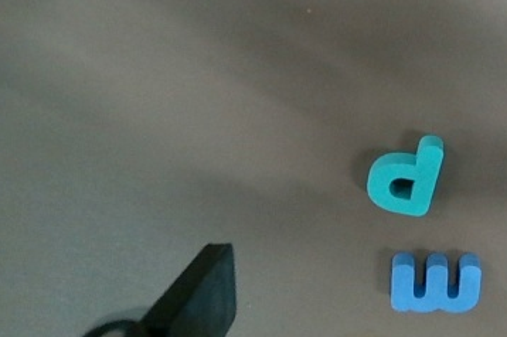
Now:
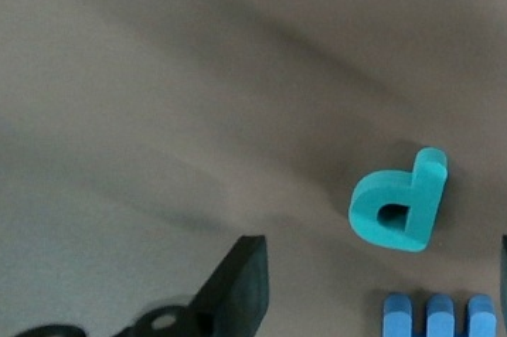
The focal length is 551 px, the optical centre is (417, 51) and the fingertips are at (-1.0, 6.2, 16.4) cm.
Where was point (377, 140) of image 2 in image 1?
[389, 128]
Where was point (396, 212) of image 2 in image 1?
[404, 184]
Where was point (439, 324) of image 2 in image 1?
[436, 276]
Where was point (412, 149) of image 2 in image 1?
[417, 135]
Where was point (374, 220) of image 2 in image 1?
[386, 190]
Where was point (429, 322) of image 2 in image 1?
[428, 273]
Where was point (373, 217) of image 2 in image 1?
[385, 188]
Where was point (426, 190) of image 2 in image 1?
[427, 168]
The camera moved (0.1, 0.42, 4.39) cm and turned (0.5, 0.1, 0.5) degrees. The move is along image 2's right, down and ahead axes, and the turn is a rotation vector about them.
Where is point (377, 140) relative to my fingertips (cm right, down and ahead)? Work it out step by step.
In image 1: (389, 128)
Lens distortion: small, but the point shifts too little to triangulate reliably
Depth by eye ≈ 16.1 cm
Right of the camera = (x - centre x) * depth / focal length = (377 - 417) * 16.1 / 551 = -1.2 cm
Down from the camera = (y - centre y) * depth / focal length = (140 - 51) * 16.1 / 551 = 2.6 cm
Offset = (right, down, depth) - fingertips = (-1.2, 2.6, 16.1) - (-1.0, 6.2, 16.4) = (-0.2, -3.6, -0.3) cm
Between the fingers? no
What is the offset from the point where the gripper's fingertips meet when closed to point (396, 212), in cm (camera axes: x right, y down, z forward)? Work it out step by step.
In image 1: (404, 184)
Lens distortion: small
With the camera's turn undone = (404, 184) rotated by (-0.5, -0.1, -0.5) degrees = (404, 189)
Shift in y = 189 - 212 = -23 px
Pixels from centre = 189 - 51 = 138 px
Depth = (focal length * move down - pixels from centre * move ahead) / shift = (551 * 0.42 - 138 * 4.39) / (-23) = (231.42 - 605.82) / (-23) = -374.4 / (-23) = 16.3 cm
Right of the camera = (x - centre x) * depth / focal length = (396 - 417) * 16.3 / 551 = -0.6 cm
Down from the camera = (y - centre y) * depth / focal length = (212 - 51) * 16.3 / 551 = 4.8 cm
Offset = (right, down, depth) - fingertips = (-0.6, 4.8, 16.3) - (-1.0, 6.2, 16.4) = (0.4, -1.4, -0.1) cm
Between the fingers? maybe
